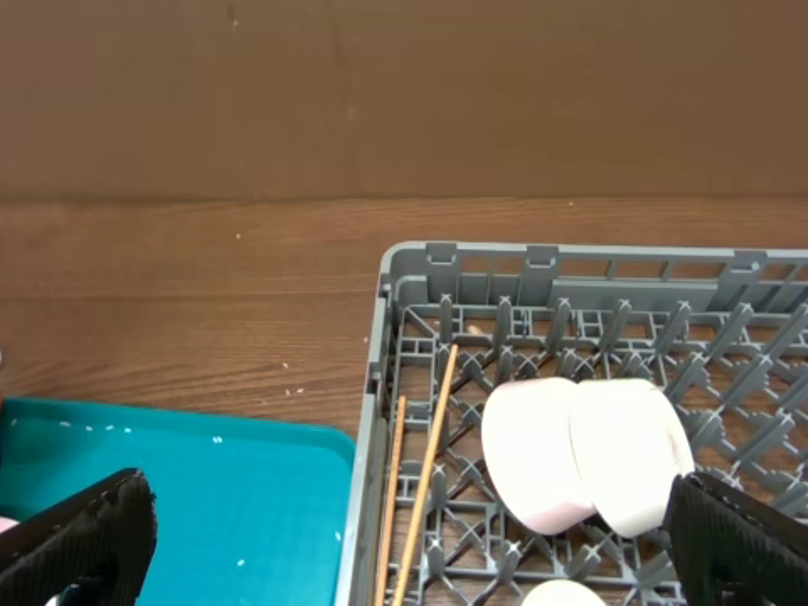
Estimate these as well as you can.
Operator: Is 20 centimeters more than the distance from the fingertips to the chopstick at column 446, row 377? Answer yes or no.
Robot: No
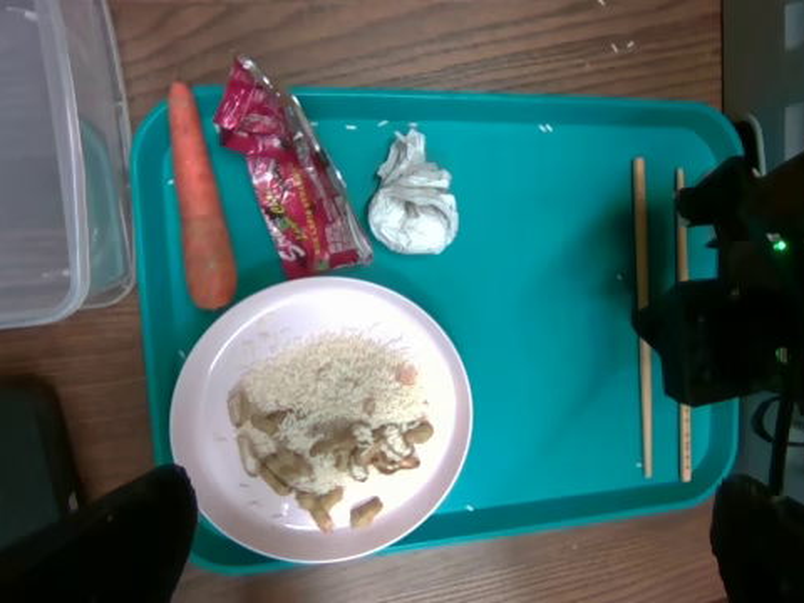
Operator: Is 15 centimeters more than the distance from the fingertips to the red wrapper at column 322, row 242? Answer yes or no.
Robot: No
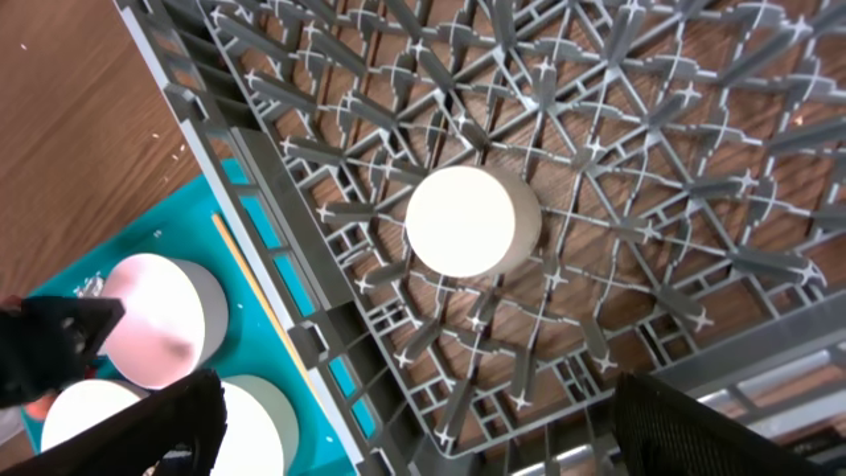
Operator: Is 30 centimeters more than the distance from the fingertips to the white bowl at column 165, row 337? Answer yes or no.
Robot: No
